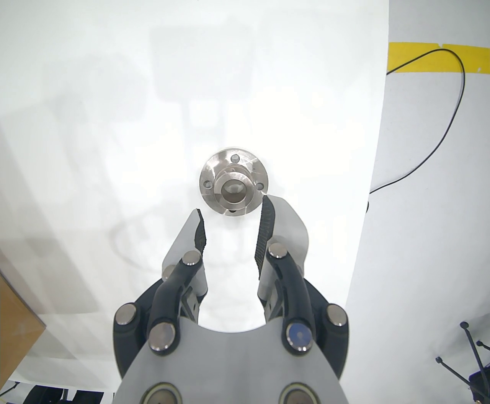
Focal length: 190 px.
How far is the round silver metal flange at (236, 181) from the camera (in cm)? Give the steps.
True size ≈ 5.3 cm
Endpoints: (199, 181), (267, 181)
Apparent size = 267 − 199 = 68 px
Depth = focal length × true size / apparent size = 190 × 5.3 / 68 = 14.8 cm
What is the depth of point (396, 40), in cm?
55.7
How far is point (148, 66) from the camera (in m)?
0.119
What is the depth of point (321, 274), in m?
0.199
